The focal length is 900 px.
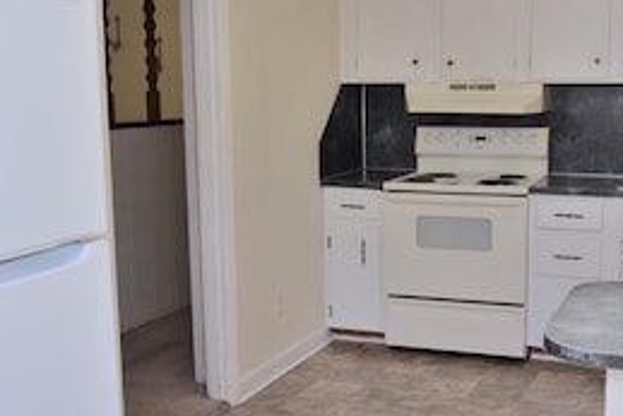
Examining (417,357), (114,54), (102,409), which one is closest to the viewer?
(102,409)

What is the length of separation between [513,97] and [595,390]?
5.10 ft

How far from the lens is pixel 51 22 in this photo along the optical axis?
1.78 meters

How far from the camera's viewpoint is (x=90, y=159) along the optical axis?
1.89 metres

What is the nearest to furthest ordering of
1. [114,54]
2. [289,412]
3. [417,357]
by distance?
[289,412] → [417,357] → [114,54]

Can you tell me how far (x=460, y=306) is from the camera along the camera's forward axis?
4.55m

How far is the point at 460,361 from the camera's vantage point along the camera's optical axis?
4560mm

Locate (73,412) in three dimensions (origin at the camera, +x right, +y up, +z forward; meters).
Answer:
(-0.47, -0.41, 1.85)

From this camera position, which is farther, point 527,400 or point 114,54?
point 114,54

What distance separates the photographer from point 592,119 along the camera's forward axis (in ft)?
15.6

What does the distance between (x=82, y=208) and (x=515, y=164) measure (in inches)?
135

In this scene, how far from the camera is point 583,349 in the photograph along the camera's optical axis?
1727 mm

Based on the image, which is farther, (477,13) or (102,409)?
(477,13)

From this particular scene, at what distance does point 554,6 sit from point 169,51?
264 cm

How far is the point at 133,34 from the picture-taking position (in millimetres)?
6196

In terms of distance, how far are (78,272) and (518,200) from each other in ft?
9.65

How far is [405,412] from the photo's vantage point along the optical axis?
153 inches

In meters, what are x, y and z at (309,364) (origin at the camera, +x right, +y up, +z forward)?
(0.00, -0.80, 4.59)

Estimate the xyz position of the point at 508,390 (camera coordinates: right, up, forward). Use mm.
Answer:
(926, -857, 4109)

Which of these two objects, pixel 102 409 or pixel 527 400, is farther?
pixel 527 400

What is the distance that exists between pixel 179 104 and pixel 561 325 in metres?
4.40

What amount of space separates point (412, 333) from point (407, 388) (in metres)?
0.52

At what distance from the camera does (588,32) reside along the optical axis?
447cm
